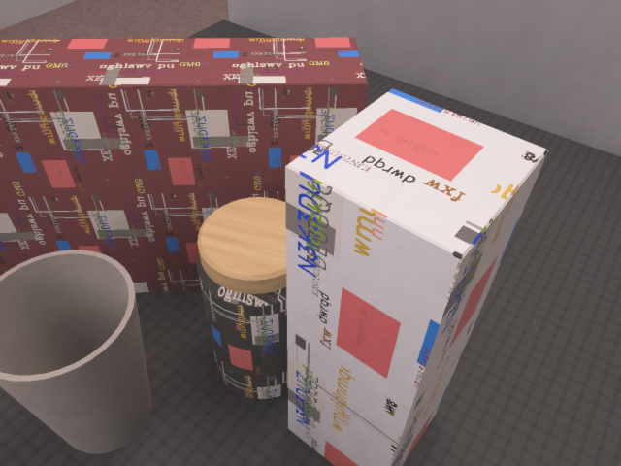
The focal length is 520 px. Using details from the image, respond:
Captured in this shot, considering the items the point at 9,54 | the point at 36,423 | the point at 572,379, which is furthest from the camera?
the point at 572,379

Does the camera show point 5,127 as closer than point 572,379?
Yes

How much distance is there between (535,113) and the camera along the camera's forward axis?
607 mm

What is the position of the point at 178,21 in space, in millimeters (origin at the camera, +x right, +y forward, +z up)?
(-720, 2813, 1148)

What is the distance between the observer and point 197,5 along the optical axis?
297.8cm

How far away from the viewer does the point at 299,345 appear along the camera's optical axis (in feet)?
0.840

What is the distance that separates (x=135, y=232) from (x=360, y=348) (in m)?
0.208

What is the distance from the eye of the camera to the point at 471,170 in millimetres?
184

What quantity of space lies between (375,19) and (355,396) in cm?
54.3

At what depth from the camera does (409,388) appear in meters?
0.213

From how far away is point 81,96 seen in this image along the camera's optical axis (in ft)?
0.940

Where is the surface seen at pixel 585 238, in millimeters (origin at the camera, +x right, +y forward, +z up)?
(248, 465, -5)

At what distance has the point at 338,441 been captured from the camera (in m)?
0.293

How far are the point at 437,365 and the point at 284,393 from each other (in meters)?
0.148

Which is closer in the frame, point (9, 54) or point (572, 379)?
point (9, 54)

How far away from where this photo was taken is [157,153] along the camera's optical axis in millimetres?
317

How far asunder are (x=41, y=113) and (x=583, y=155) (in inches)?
20.34

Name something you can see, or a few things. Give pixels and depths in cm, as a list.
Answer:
- cup [64, 330]: 31.8 cm
